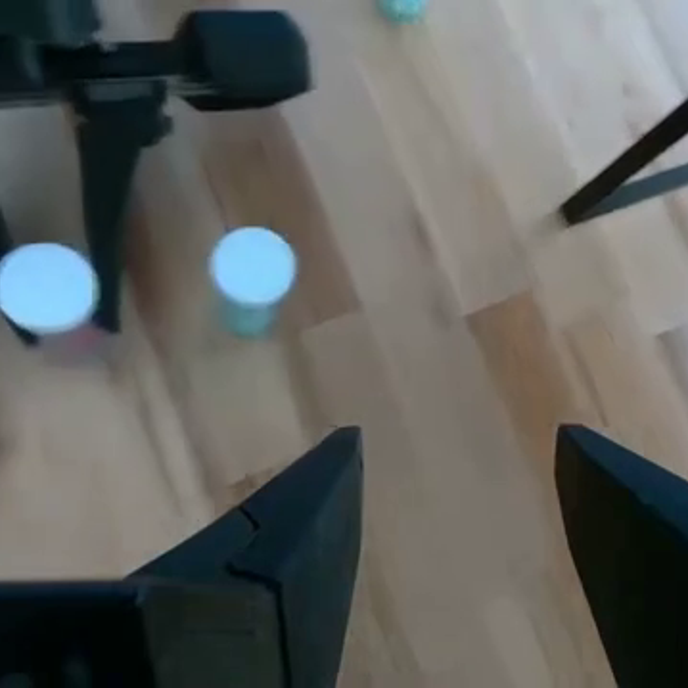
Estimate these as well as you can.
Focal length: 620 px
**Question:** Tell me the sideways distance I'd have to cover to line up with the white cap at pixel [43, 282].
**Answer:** 119 mm left

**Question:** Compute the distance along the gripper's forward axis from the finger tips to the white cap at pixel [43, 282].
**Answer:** 79 mm

